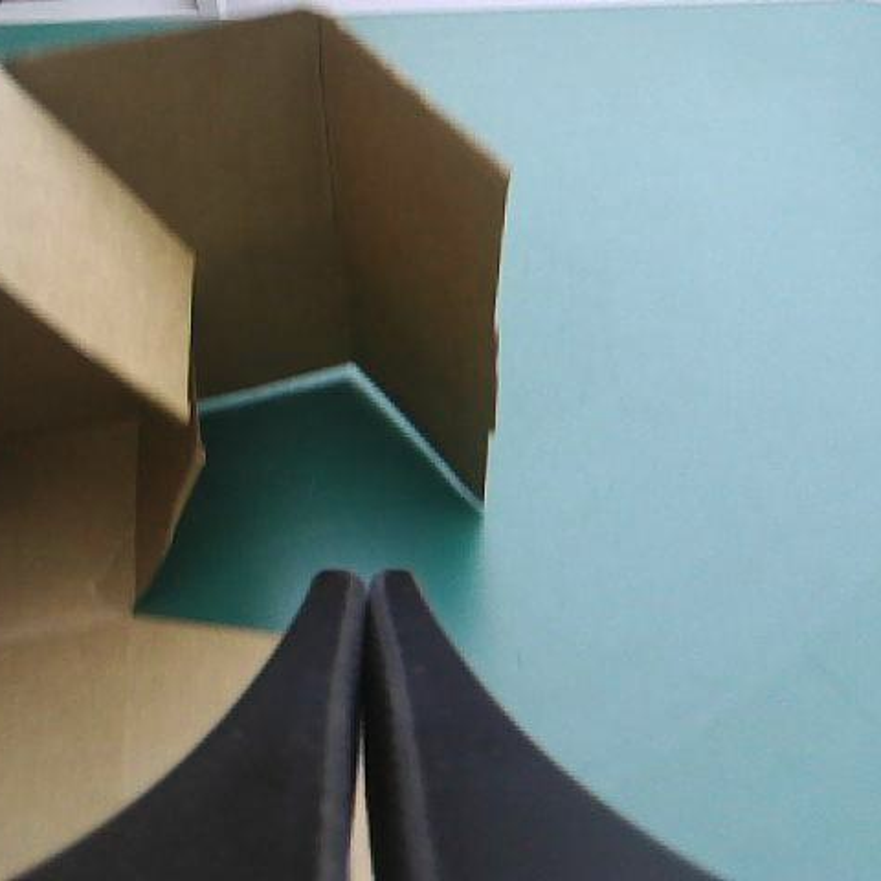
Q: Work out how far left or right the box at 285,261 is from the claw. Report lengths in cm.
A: left: 2.9
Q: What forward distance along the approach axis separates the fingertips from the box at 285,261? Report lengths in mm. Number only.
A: 248
